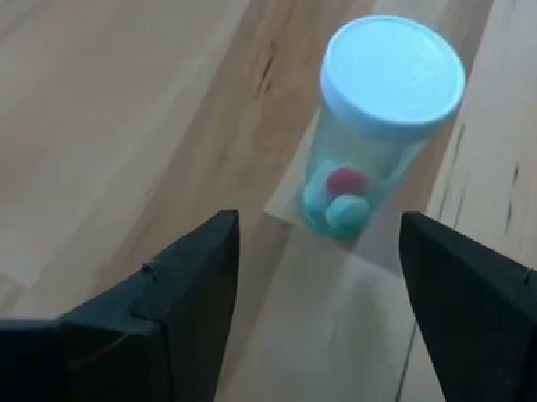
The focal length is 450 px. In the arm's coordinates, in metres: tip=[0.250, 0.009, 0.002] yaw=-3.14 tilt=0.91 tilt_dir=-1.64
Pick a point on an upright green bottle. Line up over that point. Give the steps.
Upright green bottle: at (374, 130)
Spot straight below the gripper: (316, 262)
Offset right in the image ≈ 0.002 m
Offset up in the image ≈ 0.005 m
Image right, in the arm's axes = (cos(yaw), sin(yaw)) = (cos(-3.14), sin(-3.14)) = (-1.000, -0.002)
Image up, in the arm's axes = (-sin(yaw), cos(yaw)) = (0.002, -1.000)
Move = offset right × image right + offset up × image up = 0.002 × (-1.000, -0.002) + 0.005 × (0.002, -1.000) = (-0.002, -0.005) m
New position = tip + move = (0.250, 0.009) + (-0.002, -0.005) = (0.248, 0.004) m
Distance to move = √((-0.002)² + (-0.005)²) = 0.005 m
Lined up already (within 0.02 m)? 0.005 < 0.02, so yes
